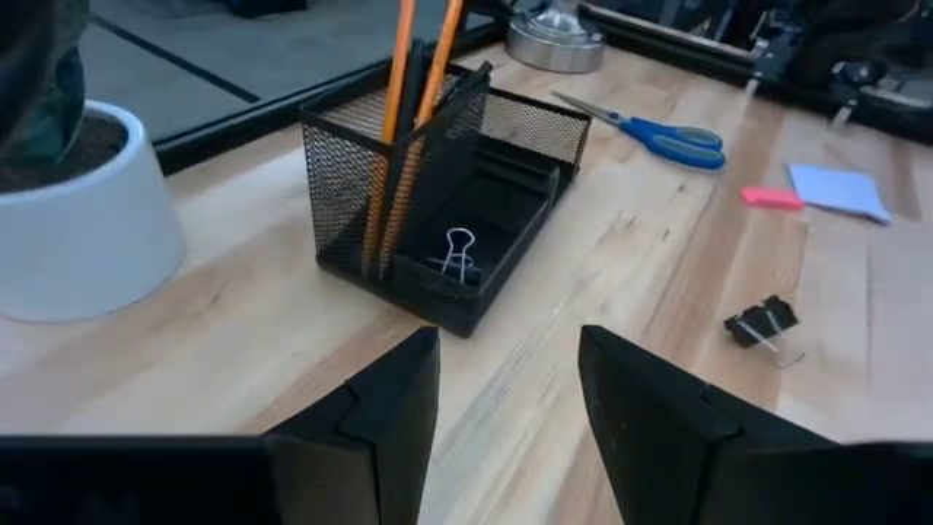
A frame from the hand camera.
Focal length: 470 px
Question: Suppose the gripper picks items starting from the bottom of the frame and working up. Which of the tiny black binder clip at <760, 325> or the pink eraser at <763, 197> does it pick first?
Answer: The tiny black binder clip.

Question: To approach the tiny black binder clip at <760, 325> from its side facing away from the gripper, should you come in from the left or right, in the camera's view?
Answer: Right.

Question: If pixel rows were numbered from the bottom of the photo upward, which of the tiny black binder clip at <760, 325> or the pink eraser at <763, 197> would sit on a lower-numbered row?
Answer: The tiny black binder clip.

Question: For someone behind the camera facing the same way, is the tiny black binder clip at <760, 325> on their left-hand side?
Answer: No.

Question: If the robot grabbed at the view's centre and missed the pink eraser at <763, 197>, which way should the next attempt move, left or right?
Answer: Right.

